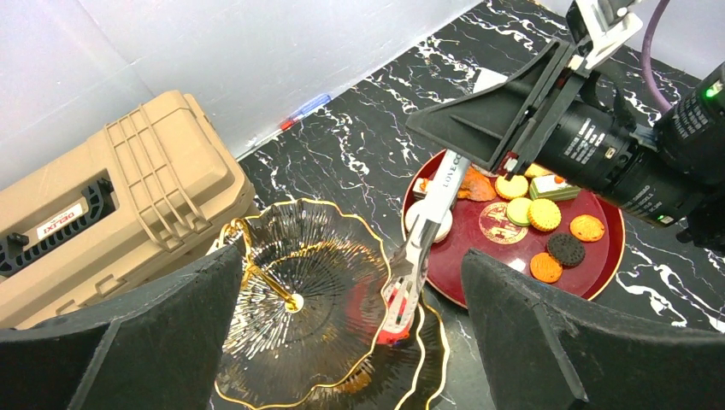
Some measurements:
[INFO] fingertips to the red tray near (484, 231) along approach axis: 24.7 centimeters
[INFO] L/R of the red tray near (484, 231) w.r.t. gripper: right
